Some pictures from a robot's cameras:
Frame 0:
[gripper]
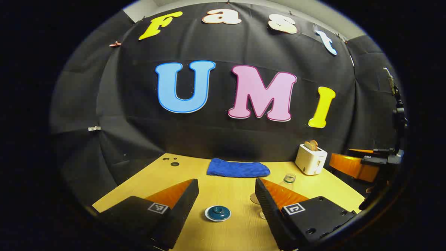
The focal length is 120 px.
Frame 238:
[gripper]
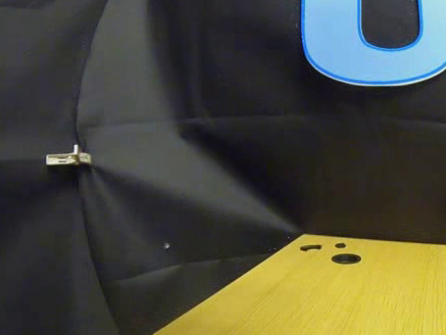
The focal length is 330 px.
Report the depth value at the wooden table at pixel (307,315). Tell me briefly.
352 millimeters, roughly.
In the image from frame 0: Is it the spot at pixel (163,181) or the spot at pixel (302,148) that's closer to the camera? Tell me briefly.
The spot at pixel (163,181) is closest.
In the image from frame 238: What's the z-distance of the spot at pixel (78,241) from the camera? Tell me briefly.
The depth is 581 millimeters.
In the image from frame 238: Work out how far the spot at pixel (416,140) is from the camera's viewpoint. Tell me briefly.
Looks like 512 millimeters.
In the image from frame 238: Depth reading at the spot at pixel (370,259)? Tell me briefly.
The camera is 526 millimeters from the spot at pixel (370,259).
